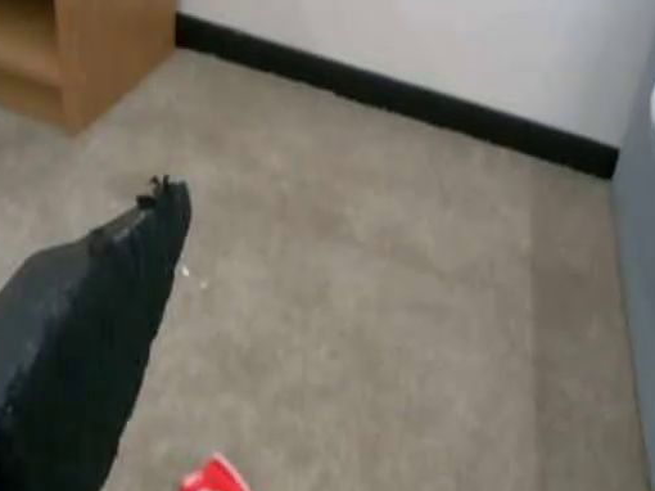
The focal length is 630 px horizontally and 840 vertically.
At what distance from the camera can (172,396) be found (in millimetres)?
644

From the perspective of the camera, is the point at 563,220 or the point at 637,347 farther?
the point at 563,220

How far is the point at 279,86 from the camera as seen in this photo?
1.143 meters

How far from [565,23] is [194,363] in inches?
28.45

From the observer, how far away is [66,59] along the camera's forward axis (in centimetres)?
90.2

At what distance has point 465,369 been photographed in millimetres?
715

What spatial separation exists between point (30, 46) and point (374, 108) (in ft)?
1.806

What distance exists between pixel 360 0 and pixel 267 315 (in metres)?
0.523

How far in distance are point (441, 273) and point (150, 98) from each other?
1.748ft

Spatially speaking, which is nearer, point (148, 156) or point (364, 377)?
point (364, 377)

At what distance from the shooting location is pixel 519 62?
1041mm

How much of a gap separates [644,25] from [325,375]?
2.283 ft

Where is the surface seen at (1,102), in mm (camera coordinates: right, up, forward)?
(-471, 159, 960)

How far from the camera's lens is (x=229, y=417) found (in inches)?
25.01

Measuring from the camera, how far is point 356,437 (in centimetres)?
63.4

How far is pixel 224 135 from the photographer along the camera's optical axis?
0.998 m

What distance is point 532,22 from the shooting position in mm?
1009

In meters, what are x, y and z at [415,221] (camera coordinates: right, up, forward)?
(0.131, 0.027, 0.908)

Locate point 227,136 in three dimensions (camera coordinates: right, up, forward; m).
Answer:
(-0.153, 0.129, 1.000)

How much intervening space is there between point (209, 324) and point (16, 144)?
39.2 cm

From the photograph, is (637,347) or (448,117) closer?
(637,347)
